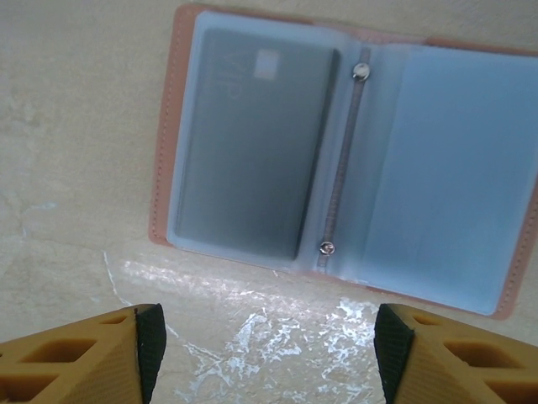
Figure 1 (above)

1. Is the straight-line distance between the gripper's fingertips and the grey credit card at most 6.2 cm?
no
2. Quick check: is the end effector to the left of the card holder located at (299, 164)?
yes
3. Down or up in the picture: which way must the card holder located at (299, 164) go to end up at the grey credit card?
up
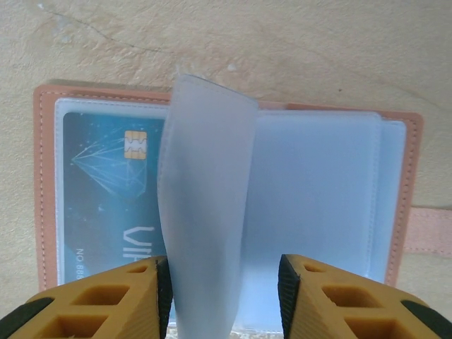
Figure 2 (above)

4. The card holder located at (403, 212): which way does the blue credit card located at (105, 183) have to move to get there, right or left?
right
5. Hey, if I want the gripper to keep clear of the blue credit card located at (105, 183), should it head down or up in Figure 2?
down
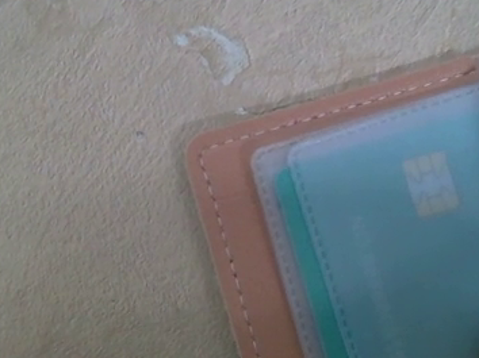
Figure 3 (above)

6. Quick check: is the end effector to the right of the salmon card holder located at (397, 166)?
no
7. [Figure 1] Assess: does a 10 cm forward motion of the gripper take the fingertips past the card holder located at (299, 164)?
yes
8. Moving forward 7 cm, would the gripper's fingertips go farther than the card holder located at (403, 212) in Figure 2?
yes
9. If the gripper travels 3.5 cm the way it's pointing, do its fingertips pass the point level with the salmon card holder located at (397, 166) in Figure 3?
yes
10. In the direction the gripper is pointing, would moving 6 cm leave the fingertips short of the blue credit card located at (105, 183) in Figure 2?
no
